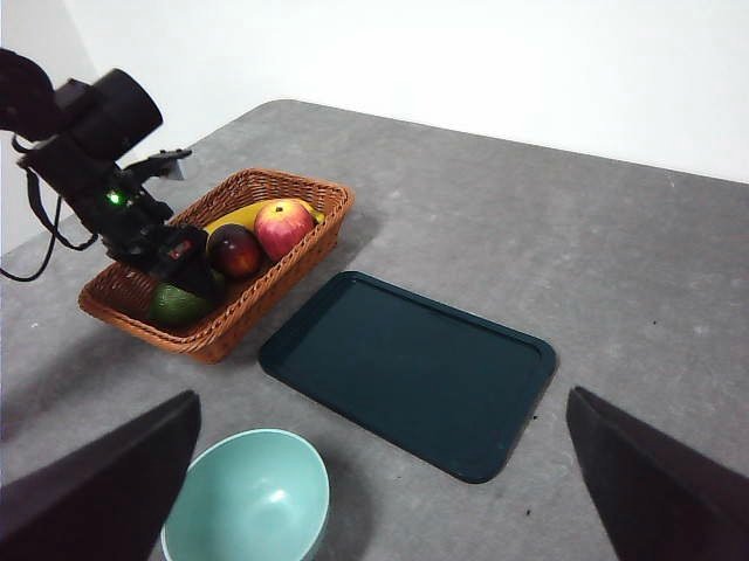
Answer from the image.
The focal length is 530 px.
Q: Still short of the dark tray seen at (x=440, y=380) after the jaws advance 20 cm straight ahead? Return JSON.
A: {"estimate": true}
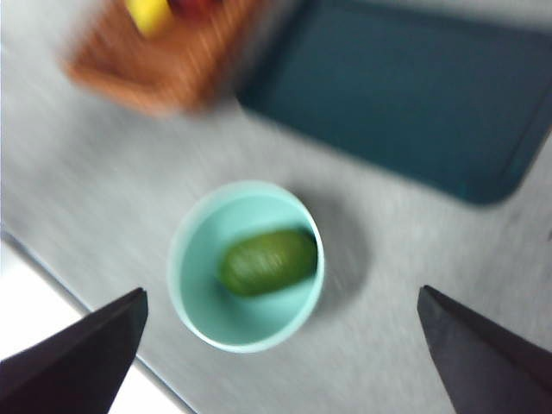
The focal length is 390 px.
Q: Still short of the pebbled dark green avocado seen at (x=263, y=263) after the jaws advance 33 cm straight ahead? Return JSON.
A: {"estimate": false}
